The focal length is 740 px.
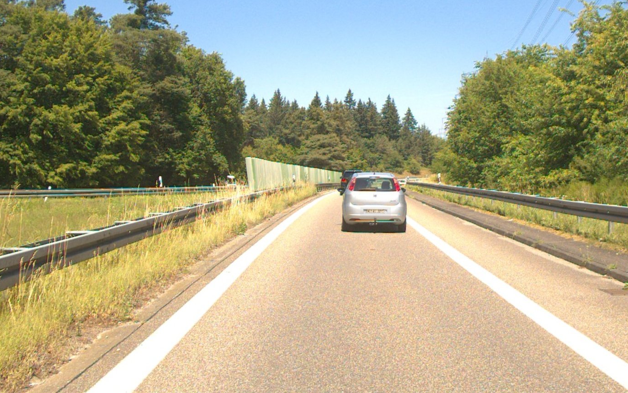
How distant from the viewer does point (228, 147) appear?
247 ft

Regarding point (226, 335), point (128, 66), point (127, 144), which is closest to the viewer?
point (226, 335)

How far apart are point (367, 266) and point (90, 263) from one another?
4479mm

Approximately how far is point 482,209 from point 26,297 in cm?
2167

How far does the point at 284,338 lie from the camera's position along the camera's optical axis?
22.6ft

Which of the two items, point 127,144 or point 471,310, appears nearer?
point 471,310

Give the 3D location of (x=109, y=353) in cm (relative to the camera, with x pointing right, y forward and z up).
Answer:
(-170, 626, -124)

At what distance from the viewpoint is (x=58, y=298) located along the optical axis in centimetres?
685

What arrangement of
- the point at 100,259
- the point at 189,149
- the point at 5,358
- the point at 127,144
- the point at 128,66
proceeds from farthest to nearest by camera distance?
the point at 189,149, the point at 128,66, the point at 127,144, the point at 100,259, the point at 5,358

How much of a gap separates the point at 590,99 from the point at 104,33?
5305 cm

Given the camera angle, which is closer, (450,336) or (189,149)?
(450,336)

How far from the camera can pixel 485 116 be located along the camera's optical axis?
171 ft

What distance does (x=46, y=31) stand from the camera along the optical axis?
62.2 meters

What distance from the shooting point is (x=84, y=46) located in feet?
206

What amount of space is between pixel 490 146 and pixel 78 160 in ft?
110

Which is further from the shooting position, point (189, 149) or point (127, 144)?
point (189, 149)

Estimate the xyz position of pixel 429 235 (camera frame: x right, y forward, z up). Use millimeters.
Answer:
(2816, 17921, -915)

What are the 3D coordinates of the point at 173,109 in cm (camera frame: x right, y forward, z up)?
(-1443, 7622, 855)

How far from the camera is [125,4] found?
70678 mm

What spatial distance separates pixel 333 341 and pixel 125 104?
59644mm

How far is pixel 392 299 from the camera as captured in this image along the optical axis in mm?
8915

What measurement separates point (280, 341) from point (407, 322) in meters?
1.42

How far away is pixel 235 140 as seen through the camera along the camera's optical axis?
251 ft
